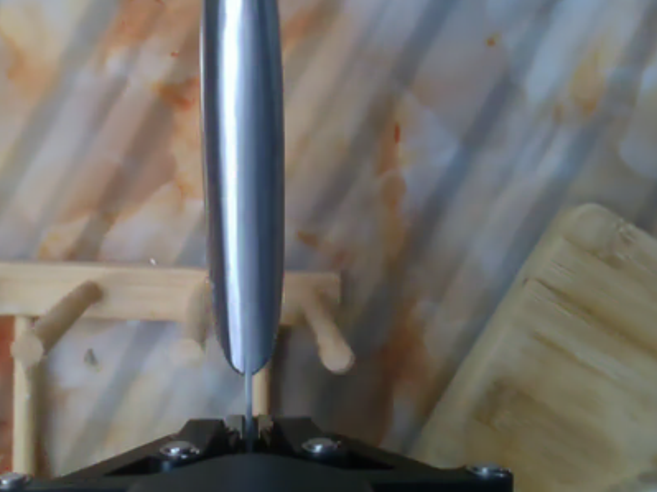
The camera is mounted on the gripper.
Query: Estimate the distance between the camera and the spot at pixel <349, 412>.
Result: around 32.0 cm
Query: Give me the depth of the spot at pixel <315, 78>.
Result: around 30.4 cm
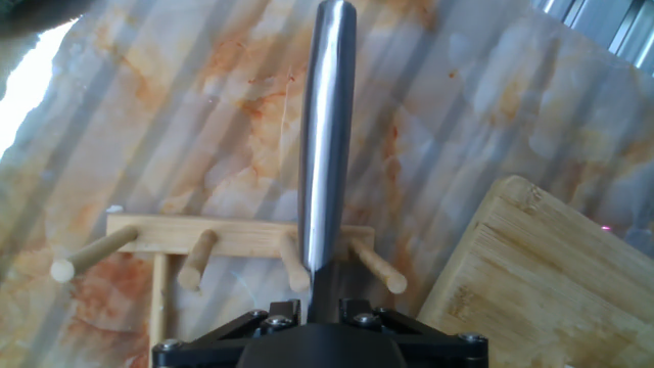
Query: Estimate the distance between the camera and the spot at pixel <378, 180>.
Result: around 30.0 cm
Query: Give me the depth of the spot at pixel <111, 42>.
Result: around 26.9 cm
